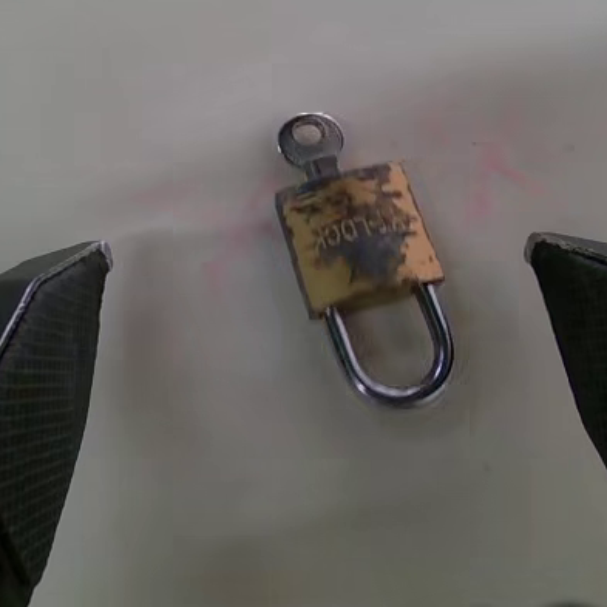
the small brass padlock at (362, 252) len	0.058m
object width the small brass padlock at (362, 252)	0.023m
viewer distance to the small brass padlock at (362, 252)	0.101m
